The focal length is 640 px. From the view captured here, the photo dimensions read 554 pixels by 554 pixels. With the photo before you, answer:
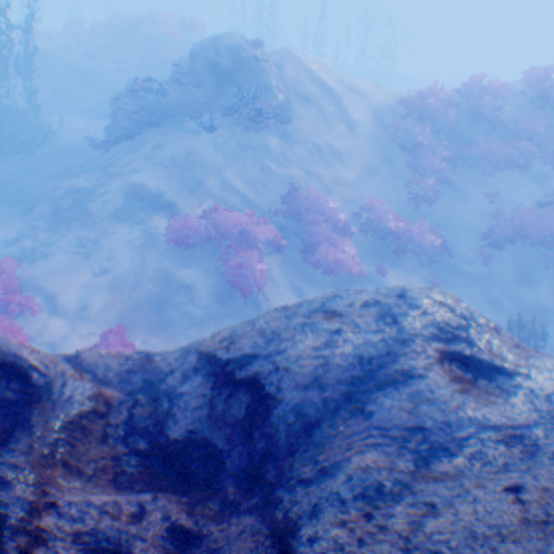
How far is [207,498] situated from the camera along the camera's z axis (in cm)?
490

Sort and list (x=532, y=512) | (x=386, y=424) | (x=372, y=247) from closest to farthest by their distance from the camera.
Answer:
1. (x=532, y=512)
2. (x=386, y=424)
3. (x=372, y=247)

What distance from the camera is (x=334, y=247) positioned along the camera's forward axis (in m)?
15.2

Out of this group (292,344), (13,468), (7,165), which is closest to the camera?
(13,468)

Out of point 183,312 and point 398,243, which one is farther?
point 398,243

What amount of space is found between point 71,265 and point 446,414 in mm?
10907

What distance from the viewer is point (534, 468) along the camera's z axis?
15.7ft

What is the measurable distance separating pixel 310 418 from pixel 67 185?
46.8ft

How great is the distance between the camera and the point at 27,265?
48.0 ft

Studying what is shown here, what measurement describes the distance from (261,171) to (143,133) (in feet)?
13.0

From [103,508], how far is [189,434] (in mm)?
1002

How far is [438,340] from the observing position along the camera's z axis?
5.87 meters

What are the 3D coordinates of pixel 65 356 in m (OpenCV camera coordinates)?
(-2.03, 0.72, 6.20)

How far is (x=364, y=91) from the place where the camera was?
19.6 m

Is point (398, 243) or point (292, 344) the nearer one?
point (292, 344)

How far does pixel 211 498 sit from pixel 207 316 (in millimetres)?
8258

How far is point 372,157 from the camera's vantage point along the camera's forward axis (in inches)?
718

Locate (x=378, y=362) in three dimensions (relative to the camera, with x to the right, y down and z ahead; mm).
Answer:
(855, 692, 5633)

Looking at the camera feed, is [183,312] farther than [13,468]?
Yes

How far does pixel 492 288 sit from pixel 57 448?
13.5 metres

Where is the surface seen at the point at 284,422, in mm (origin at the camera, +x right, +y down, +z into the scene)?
(46, 1127, 5315)

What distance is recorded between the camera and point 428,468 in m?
4.87

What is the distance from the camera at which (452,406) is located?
531cm
